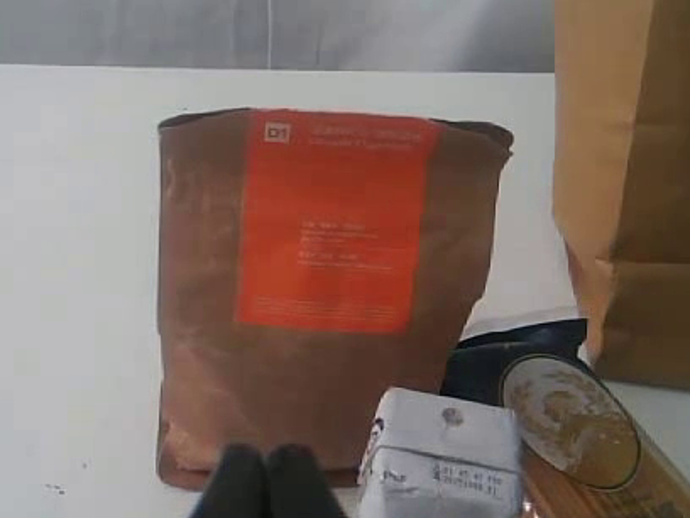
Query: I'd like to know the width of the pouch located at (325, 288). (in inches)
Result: 4.7 inches.
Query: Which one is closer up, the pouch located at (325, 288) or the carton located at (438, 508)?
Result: The carton.
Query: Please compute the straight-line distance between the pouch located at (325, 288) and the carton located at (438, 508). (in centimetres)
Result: 9.1 centimetres.
